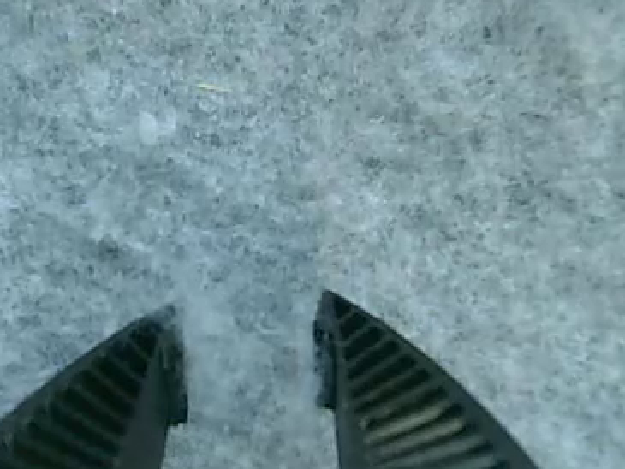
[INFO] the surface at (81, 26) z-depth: 13 cm
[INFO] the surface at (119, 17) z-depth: 13 cm
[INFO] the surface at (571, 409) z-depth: 13 cm
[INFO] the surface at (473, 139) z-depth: 13 cm
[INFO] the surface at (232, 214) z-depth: 13 cm
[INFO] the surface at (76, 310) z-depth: 13 cm
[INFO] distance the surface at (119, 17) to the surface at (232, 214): 4 cm
